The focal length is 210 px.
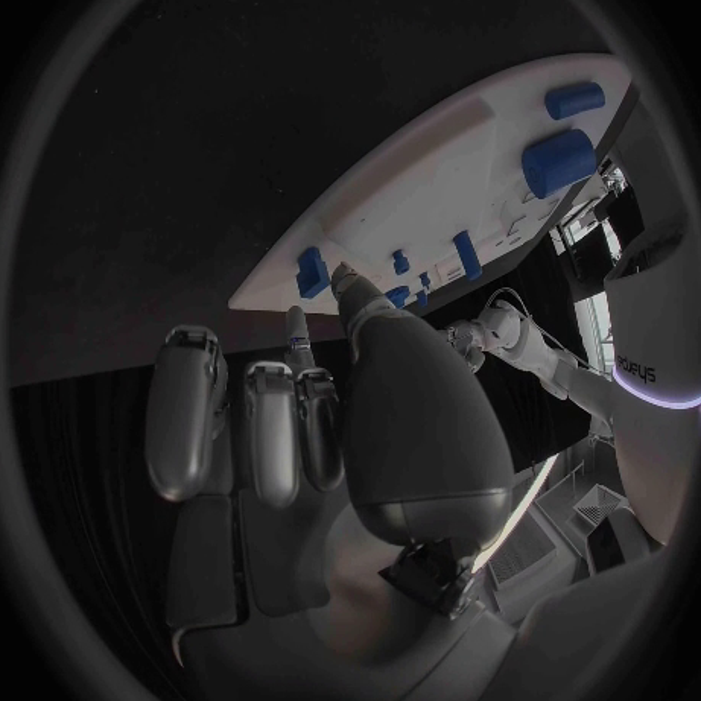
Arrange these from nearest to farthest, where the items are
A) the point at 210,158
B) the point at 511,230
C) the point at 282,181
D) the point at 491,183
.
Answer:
1. the point at 210,158
2. the point at 282,181
3. the point at 491,183
4. the point at 511,230

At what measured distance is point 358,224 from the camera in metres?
0.11

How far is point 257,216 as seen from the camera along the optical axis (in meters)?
0.10

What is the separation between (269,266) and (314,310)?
12.7 cm

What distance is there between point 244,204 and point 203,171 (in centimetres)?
2.8

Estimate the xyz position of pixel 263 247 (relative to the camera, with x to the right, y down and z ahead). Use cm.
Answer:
(-5.8, -5.6, 12.5)

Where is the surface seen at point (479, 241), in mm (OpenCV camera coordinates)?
(183, -122, 241)

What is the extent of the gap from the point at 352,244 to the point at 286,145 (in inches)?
2.59

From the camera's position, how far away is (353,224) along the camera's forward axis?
0.356 feet

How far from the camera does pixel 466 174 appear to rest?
0.302 ft

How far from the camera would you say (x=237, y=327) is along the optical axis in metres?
0.22

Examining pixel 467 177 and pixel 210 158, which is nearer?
pixel 210 158

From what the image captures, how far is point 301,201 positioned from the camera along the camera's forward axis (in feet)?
0.34

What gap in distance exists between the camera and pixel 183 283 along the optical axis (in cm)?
11.4

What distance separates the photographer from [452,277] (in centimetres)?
34.3

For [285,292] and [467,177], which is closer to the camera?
[467,177]

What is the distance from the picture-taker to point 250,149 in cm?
6.5

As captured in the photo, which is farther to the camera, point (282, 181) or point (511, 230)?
point (511, 230)

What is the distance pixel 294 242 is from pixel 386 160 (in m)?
0.07

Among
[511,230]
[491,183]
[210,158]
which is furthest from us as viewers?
[511,230]

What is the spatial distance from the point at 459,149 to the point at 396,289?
23.2cm

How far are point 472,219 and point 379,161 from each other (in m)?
0.11

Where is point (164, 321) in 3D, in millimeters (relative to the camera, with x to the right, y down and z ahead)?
(-167, -20, 138)
